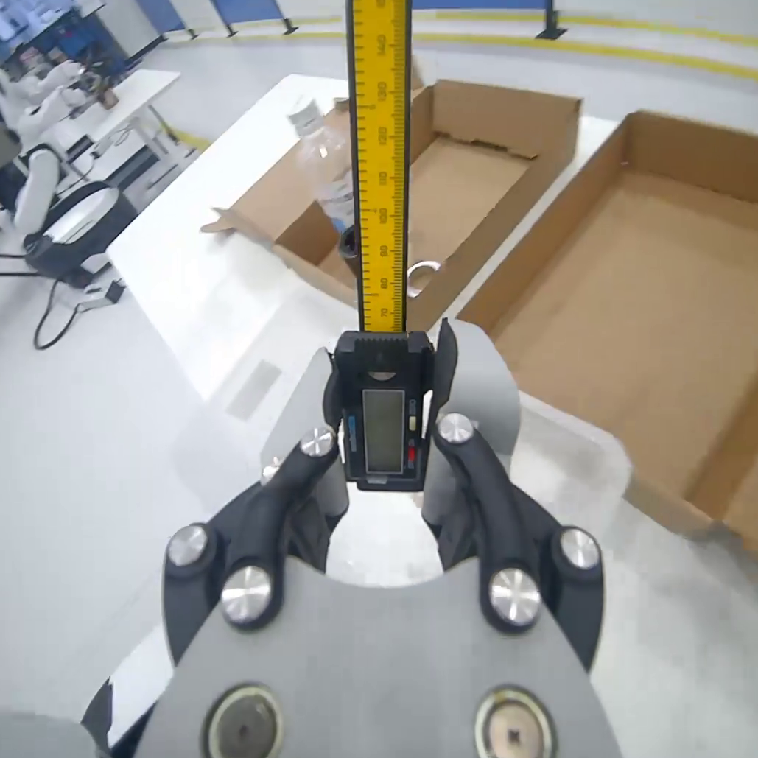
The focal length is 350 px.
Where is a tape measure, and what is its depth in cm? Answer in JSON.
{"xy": [377, 9], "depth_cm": 8.0}
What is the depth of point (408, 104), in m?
0.090
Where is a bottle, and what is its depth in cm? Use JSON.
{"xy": [325, 155], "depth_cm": 33.8}
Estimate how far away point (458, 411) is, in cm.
9.4
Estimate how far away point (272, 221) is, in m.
0.491
